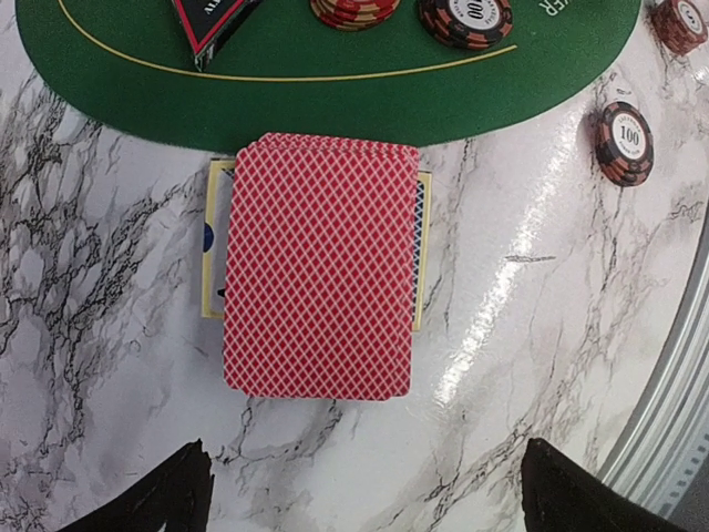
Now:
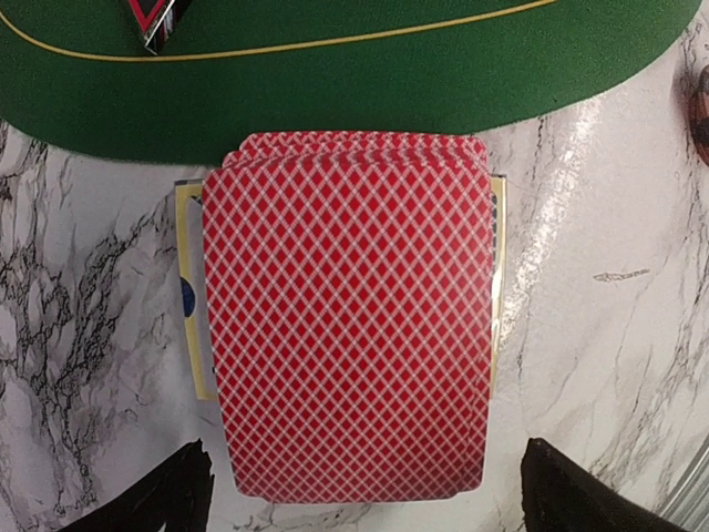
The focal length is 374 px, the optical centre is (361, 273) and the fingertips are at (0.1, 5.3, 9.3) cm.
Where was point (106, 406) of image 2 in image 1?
[115, 338]
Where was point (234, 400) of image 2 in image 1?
[235, 317]
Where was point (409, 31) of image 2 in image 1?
[379, 76]
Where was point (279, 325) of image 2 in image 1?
[274, 263]
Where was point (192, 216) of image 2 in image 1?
[221, 182]
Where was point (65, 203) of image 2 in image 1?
[112, 170]
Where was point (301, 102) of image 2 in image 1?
[301, 116]
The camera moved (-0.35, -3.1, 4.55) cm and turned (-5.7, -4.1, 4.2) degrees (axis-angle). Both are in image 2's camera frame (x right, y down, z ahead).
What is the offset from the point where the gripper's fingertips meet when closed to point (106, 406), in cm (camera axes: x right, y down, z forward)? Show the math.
In image 1: (115, 338)
Lens distortion: too large to triangulate
Estimated depth ≈ 12.7 cm
Right of the camera ≈ -10.8 cm
Down from the camera ≈ 5.6 cm
Offset = (right, down, depth) - fingertips = (-10.8, 5.6, 12.7) - (0.1, 5.3, 9.3) = (-10.9, 0.3, 3.4) cm
Is that point where the fingertips would close? no
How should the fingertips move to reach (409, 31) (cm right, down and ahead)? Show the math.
In image 1: (379, 76)
Lens distortion: too large to triangulate
Estimated depth ≈ 10.0 cm
Right of the camera ≈ 1.5 cm
Down from the camera ≈ -7.6 cm
Offset = (right, down, depth) - fingertips = (1.5, -7.6, 10.0) - (0.1, 5.3, 9.3) = (1.4, -12.9, 0.7) cm
Is that point where the fingertips would close? no
